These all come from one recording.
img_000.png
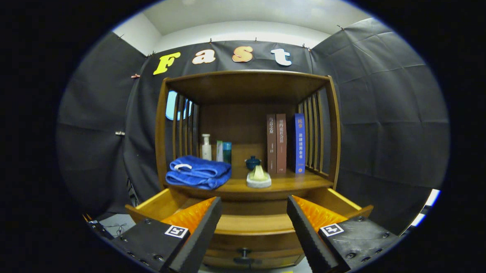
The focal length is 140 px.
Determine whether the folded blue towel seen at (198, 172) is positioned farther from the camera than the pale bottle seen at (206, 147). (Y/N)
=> N
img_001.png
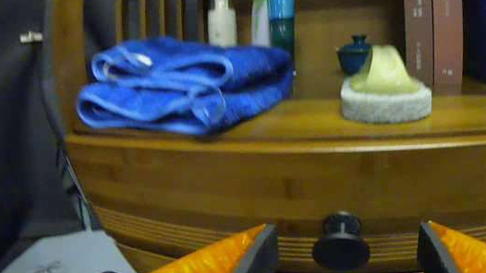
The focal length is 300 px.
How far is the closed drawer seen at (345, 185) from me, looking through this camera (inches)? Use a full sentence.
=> Looking through the camera, the closed drawer seen at (345, 185) is about 7.3 in away.
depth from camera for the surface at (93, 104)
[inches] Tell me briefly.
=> The surface at (93, 104) is at a depth of 10.8 in.
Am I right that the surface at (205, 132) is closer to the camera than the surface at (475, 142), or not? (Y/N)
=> N
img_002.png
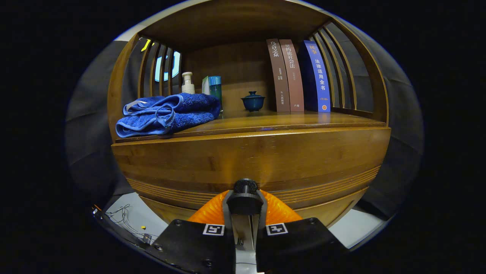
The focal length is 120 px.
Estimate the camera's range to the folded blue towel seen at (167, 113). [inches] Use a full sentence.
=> As far as I can tell, the folded blue towel seen at (167, 113) is 5.5 in from the camera.
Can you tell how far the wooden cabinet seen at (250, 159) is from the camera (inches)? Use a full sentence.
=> The z-distance from the camera to the wooden cabinet seen at (250, 159) is 4.9 in.
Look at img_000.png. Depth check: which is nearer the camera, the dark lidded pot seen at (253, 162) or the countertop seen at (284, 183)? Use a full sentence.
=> Depth-wise, of the dark lidded pot seen at (253, 162) and the countertop seen at (284, 183), the nearer is the countertop.
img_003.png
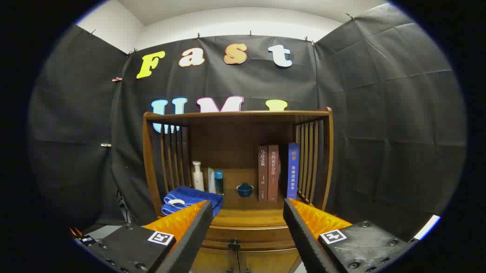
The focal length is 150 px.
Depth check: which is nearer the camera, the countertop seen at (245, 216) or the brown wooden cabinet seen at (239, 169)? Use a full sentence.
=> In the depth comparison of the countertop seen at (245, 216) and the brown wooden cabinet seen at (239, 169), the closer one is the countertop.
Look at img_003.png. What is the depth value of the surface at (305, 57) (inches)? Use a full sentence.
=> The surface at (305, 57) appears at a camera distance of 43.3 in.
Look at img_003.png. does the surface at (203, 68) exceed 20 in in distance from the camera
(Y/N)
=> Y
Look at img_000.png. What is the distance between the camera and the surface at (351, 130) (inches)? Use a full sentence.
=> From where the picture was taken, the surface at (351, 130) is about 28.8 in away.
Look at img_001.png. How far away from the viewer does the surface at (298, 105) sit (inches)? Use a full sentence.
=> The camera is separated from the surface at (298, 105) by 11.1 in.
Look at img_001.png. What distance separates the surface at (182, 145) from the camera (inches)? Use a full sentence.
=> Measured from the camera, the surface at (182, 145) is 8.6 in away.
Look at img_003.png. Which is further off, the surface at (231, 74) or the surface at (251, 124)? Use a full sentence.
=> Depth comparison of the surface at (231, 74) and the surface at (251, 124): the farther is the surface at (231, 74).
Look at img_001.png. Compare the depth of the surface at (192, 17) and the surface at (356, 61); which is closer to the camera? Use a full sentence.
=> Of the surface at (192, 17) and the surface at (356, 61), the one in front from the camera's view is the surface at (356, 61).
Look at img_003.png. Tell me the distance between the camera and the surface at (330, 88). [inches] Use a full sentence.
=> As far as I can tell, the surface at (330, 88) is 39.2 in from the camera.
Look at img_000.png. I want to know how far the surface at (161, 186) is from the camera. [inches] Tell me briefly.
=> The surface at (161, 186) is at a depth of 13.2 in.
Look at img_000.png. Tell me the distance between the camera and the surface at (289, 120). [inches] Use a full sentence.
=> Measured from the camera, the surface at (289, 120) is 26.4 in away.
